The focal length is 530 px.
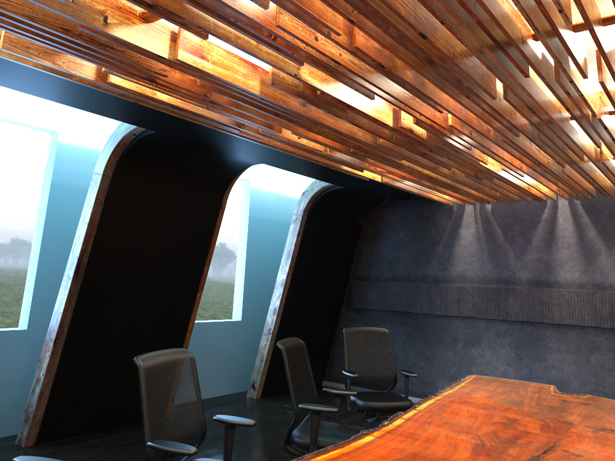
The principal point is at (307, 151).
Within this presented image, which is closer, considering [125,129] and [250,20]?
[250,20]

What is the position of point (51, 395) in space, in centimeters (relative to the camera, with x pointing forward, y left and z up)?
(524, 254, -242)

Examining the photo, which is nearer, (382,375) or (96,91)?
(96,91)

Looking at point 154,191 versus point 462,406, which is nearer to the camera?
point 462,406

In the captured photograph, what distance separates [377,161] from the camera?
5339 millimetres

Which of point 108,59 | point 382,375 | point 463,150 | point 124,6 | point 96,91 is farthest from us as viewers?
point 382,375

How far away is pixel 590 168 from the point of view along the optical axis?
18.4ft

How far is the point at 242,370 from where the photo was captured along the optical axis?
8.16 m

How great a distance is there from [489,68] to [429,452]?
2151 mm

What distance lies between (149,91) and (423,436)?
9.37ft

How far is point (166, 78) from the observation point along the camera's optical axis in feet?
11.2

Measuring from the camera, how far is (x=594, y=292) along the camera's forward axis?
22.2 ft

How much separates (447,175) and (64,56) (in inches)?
162

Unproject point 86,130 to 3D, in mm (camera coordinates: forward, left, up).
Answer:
(6524, 2734, 260)

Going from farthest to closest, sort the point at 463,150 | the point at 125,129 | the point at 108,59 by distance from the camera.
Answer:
the point at 125,129 → the point at 463,150 → the point at 108,59

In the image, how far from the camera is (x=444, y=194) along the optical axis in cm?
711

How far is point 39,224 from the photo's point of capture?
6046mm

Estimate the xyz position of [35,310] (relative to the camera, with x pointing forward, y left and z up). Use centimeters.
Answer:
(580, 300, -175)

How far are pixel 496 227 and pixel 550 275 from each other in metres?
0.97

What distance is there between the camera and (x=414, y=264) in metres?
8.37

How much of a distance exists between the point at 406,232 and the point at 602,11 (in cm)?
617

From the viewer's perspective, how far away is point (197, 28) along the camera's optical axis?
2.72m

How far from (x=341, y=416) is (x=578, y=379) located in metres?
3.05
